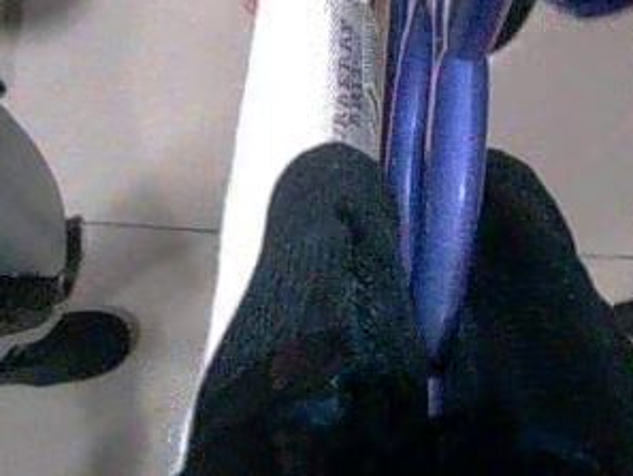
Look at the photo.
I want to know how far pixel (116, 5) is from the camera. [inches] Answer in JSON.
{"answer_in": 40.4}
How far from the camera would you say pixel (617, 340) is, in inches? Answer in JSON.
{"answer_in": 2.6}
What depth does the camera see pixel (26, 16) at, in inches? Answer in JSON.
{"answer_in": 39.3}
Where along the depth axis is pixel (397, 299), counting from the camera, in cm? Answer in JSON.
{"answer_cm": 6.5}
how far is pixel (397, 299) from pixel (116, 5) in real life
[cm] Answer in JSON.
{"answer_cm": 103.5}
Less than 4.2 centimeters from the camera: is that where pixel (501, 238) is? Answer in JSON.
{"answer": false}
